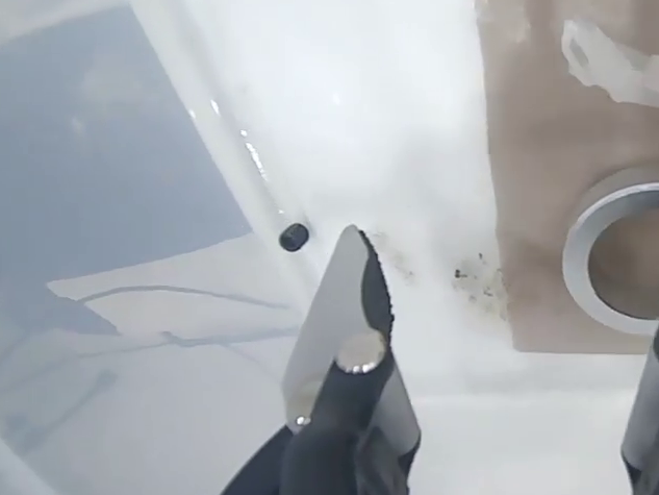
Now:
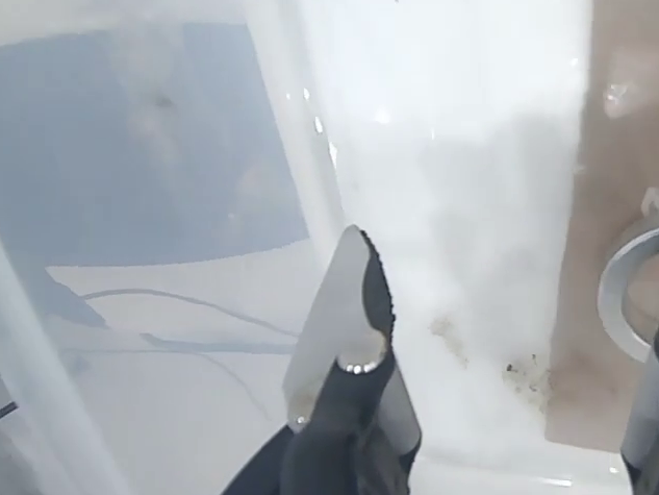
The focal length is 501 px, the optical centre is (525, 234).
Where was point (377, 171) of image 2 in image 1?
[261, 66]
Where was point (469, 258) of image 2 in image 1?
[385, 154]
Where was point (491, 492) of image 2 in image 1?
[473, 419]
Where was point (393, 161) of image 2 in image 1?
[274, 49]
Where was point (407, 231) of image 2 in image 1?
[311, 134]
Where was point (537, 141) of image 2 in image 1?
out of view
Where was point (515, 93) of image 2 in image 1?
out of view
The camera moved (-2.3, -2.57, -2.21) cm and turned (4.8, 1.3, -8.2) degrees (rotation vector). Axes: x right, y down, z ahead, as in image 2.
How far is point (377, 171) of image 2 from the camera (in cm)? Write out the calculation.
Same point in image 1: (261, 66)
Lens distortion: small
With the camera's turn undone = (261, 66) rotated by (-4.8, -1.3, 8.2) degrees = (277, 74)
Shift in x = 277 − 377 = -100 px
Pixels from centre = 277 − 525 = -248 px
Depth = (focal length × move right − pixels from centre × move ahead) ÷ shift = (501 × (-2.3) − (-248) × (-2.21)) ÷ (-100) = (-1152.3 − 548.08) ÷ (-100) = -1700.38 ÷ (-100) = 17.0 cm
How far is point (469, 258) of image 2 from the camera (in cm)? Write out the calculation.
Same point in image 1: (385, 154)
Lens distortion: small
With the camera's turn undone = (385, 154) rotated by (-4.8, -1.3, 8.2) degrees = (384, 176)
Shift in x = 384 − 469 = -85 px
Pixels from centre = 384 − 525 = -141 px
Depth = (focal length × move right − pixels from centre × move ahead) ÷ shift = (501 × (-2.3) − (-141) × (-2.21)) ÷ (-85) = (-1152.3 − 311.61) ÷ (-85) = -1463.91 ÷ (-85) = 17.2 cm
